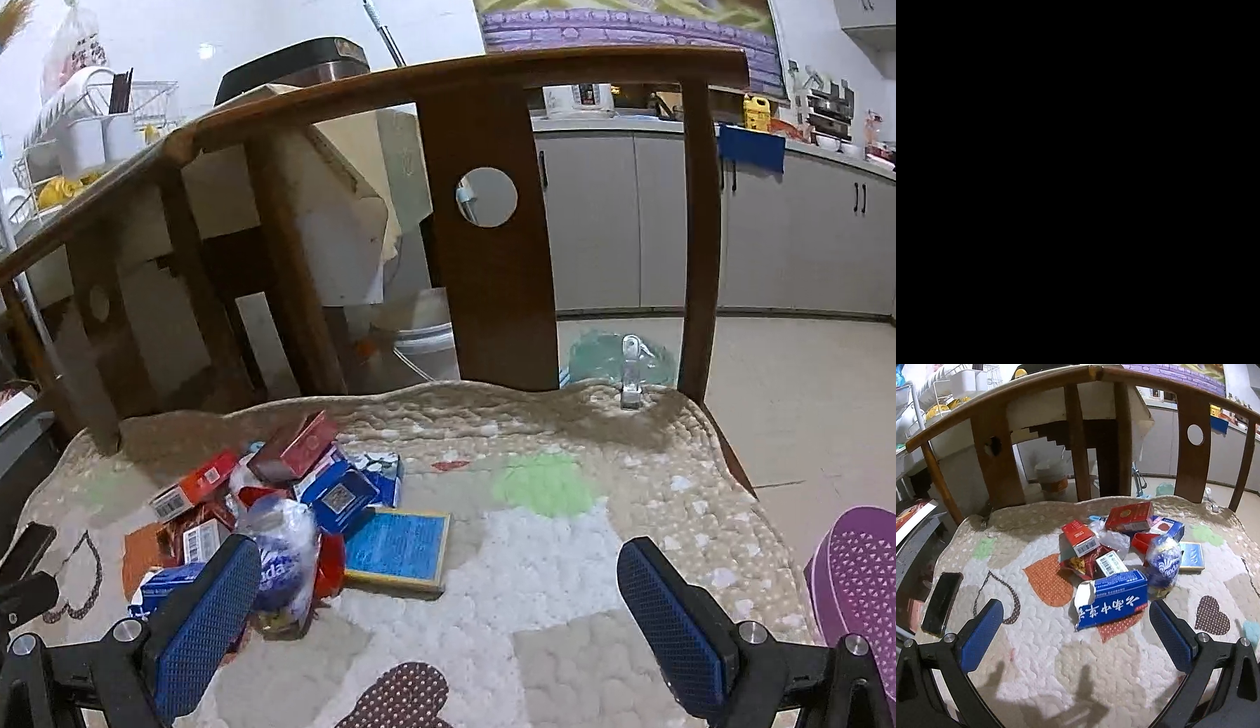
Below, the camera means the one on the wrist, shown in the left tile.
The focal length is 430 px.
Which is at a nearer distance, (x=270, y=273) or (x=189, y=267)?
(x=189, y=267)

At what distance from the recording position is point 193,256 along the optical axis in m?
0.339

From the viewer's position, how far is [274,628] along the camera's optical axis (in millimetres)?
245

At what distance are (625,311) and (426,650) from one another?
63.10 inches

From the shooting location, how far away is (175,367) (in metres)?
0.437

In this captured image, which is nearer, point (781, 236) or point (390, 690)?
point (390, 690)

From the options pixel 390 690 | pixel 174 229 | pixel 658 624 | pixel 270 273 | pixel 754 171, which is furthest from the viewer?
pixel 754 171

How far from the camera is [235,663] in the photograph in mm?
220

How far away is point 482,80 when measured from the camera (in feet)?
0.976

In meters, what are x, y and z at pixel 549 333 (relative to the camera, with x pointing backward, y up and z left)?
(-0.381, 0.029, -0.090)

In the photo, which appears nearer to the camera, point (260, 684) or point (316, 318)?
point (260, 684)

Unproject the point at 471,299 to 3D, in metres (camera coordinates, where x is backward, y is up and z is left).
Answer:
(-0.376, 0.057, -0.020)

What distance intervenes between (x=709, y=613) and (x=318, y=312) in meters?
0.378

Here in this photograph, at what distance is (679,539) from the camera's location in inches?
10.50

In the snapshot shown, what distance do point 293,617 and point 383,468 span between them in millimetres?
153

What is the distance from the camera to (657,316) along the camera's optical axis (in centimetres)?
154.7

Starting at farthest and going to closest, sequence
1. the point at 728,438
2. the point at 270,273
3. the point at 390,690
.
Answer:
the point at 728,438, the point at 270,273, the point at 390,690

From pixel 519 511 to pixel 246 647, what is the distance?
0.235 meters

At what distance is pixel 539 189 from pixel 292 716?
424 millimetres

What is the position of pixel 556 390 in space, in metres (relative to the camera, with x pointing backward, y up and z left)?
(-0.409, -0.025, -0.105)

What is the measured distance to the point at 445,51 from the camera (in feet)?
5.310

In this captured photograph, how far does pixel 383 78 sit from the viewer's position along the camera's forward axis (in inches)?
11.51

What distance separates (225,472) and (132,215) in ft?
0.983
